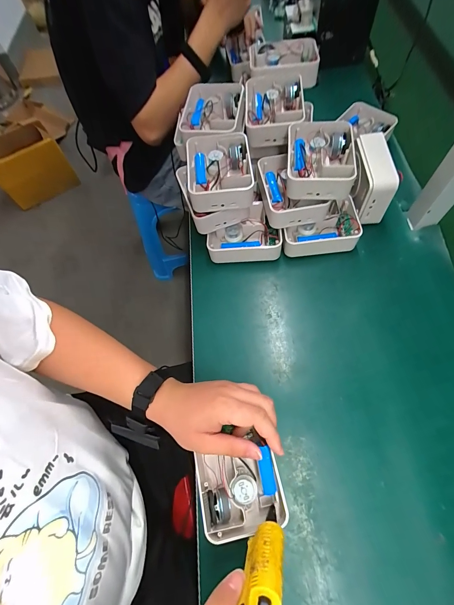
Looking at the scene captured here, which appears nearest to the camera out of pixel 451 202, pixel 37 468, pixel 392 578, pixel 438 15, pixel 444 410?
pixel 37 468

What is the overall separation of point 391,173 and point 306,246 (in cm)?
16.2

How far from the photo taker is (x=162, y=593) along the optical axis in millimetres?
435

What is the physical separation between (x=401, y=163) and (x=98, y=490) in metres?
0.790

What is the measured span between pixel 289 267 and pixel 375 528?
39.2 cm

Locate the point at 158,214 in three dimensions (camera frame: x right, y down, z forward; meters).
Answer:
(-0.248, -0.318, 1.074)

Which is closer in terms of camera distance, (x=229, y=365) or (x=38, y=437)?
(x=38, y=437)

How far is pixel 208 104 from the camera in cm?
53.0

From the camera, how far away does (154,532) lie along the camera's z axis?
1.600ft

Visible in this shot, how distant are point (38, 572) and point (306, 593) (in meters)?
0.286

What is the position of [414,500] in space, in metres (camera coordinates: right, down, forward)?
(0.237, 0.251, 0.349)

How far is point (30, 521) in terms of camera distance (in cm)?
25.7

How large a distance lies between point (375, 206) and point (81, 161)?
1846 millimetres

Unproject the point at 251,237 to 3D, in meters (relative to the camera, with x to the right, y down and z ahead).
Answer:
(0.045, -0.115, 0.524)

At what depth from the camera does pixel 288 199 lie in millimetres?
475

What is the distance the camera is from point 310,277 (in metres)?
0.505

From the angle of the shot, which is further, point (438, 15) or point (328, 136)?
point (438, 15)

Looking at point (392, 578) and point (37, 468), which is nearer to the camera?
point (37, 468)

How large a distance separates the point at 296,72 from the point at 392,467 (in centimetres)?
70.0

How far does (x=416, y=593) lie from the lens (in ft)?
1.019

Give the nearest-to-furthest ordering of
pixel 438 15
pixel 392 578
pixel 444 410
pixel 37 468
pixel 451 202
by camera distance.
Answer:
pixel 37 468, pixel 392 578, pixel 444 410, pixel 451 202, pixel 438 15

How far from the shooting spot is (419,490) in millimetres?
353

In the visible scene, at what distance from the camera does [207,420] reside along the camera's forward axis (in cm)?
32.9
